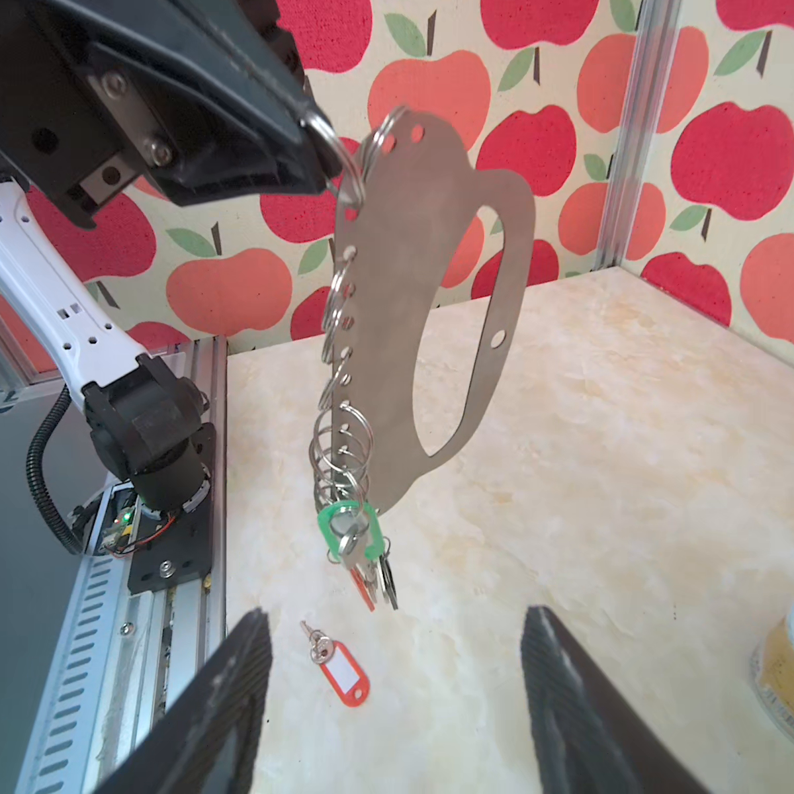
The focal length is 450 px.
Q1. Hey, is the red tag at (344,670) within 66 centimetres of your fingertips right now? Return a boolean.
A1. True

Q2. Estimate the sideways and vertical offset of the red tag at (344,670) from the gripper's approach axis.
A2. 3.6 centimetres to the left, 24.9 centimetres down

